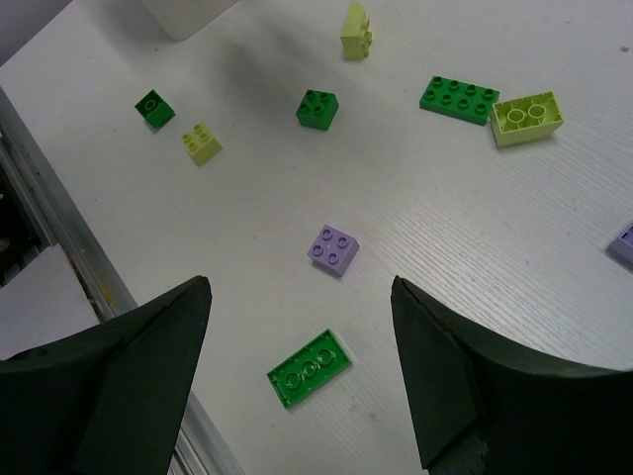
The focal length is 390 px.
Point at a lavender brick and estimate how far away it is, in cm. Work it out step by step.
Pixel: (334, 247)
Edges: (316, 239), (351, 260)
Size in pixels = sqrt((351 - 316)^2 + (260 - 239)^2) = 41 px
Actual size: about 3.5 cm
Distance = focal length * actual size / size in pixels = 390 * 3.5 / 41 = 33.3 cm
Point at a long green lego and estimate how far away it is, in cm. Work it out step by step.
Pixel: (321, 358)
Edges: (276, 392), (339, 346)
Size in pixels = sqrt((339 - 276)^2 + (392 - 346)^2) = 78 px
Actual size: about 6.4 cm
Distance = focal length * actual size / size in pixels = 390 * 6.4 / 78 = 32.0 cm
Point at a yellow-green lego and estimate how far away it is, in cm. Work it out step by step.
Pixel: (524, 119)
Edges: (522, 98), (531, 140)
Size in pixels = sqrt((531 - 522)^2 + (140 - 98)^2) = 43 px
Actual size: about 3.6 cm
Distance = focal length * actual size / size in pixels = 390 * 3.6 / 43 = 32.7 cm
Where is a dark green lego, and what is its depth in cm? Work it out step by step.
Pixel: (458, 99)
Edges: (427, 90), (491, 108)
Size in pixels = sqrt((491 - 427)^2 + (108 - 90)^2) = 66 px
Actual size: about 6.1 cm
Distance = focal length * actual size / size in pixels = 390 * 6.1 / 66 = 36.0 cm
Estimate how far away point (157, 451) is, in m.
0.10
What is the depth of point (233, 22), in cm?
49.7
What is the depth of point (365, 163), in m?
0.37
